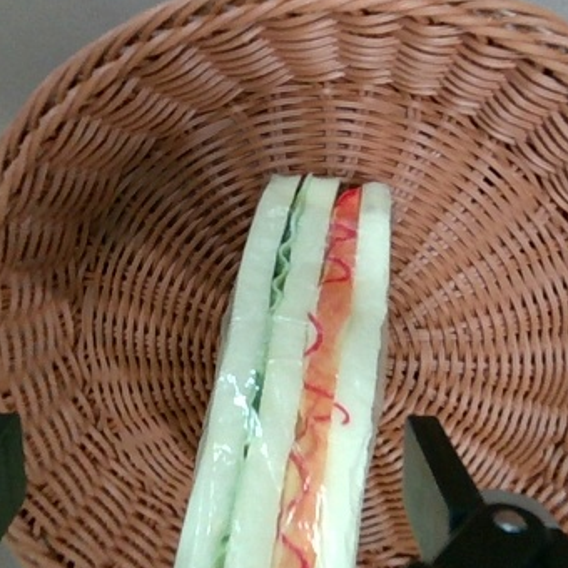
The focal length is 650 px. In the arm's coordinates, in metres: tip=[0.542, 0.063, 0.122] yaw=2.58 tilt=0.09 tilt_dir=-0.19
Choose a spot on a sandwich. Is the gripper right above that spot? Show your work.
Sandwich: at (294, 393)
Going straight down, the gripper lands at: (239, 354)
Gap right in the picture ≈ 0.018 m
Gap up in the picture ≈ -0.009 m
Picture right, in the arm's axes = (cos(yaw), sin(yaw)) = (cos(2.58), sin(2.58)) = (-0.846, 0.533)
Picture up, in the arm's axes = (-sin(yaw), cos(yaw)) = (-0.533, -0.846)
Move = gap right × picture right + gap up × picture up = 0.018 × (-0.846, 0.533) + (-0.009) × (-0.533, -0.846) = (-0.010, 0.017) m
Goal = tip + move = (0.542, 0.063) + (-0.010, 0.017) = (0.532, 0.080) m
Length of the move = √((-0.010)² + 0.017²) = 0.01972 m
Lined up (within 0.02 m)? 0.01972 < 0.02, so yes
